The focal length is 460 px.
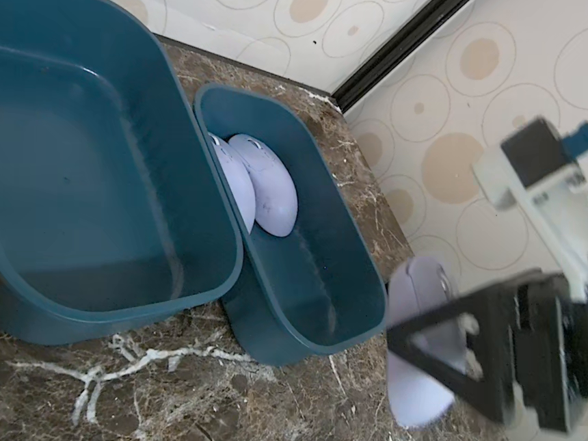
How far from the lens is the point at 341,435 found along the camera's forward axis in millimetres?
406

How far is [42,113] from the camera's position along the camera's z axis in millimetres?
347

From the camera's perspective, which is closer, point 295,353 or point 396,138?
point 295,353

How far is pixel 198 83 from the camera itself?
1.701 ft

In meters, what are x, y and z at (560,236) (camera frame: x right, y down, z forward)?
(0.145, 0.008, 0.249)

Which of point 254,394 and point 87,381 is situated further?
point 254,394

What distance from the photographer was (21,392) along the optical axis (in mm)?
251

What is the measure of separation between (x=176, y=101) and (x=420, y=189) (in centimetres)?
49.7

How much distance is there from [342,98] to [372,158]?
11.5 cm

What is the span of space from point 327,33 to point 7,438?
0.612m

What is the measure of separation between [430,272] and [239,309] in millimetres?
148

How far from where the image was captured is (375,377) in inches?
18.94

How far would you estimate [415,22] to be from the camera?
733 mm

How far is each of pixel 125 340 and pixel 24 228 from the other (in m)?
0.093

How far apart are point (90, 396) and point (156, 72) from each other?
24.0 centimetres

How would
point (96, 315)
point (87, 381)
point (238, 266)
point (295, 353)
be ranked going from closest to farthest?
point (96, 315) < point (87, 381) < point (238, 266) < point (295, 353)

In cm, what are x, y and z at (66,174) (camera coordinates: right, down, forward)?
(-16.6, -3.2, 33.4)

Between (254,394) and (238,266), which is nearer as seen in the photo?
(238,266)

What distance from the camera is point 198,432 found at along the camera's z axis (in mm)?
312

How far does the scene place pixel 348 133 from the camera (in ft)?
2.436

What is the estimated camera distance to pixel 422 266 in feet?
0.986

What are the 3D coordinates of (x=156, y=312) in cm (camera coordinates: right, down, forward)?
(-7.7, 4.8, 25.6)

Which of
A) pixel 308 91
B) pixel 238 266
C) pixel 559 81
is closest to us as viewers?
pixel 238 266
